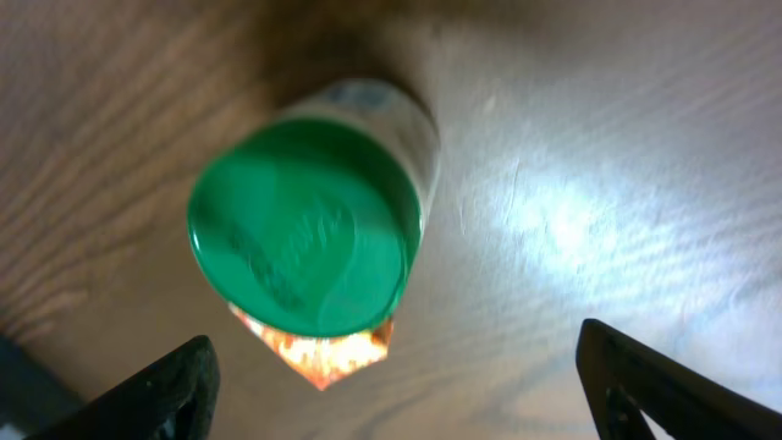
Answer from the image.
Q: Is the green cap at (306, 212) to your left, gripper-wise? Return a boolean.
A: True
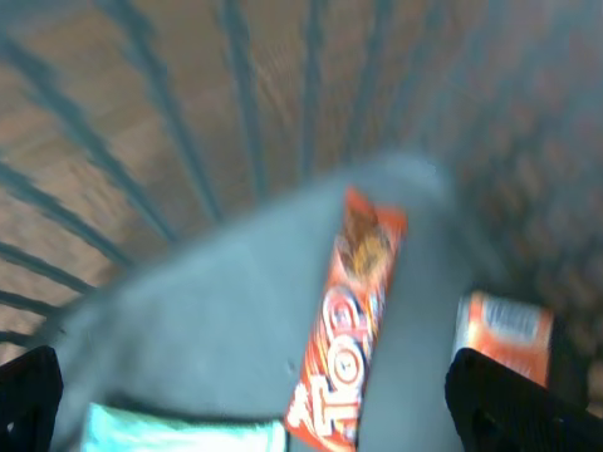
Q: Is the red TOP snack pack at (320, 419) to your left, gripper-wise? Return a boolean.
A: False
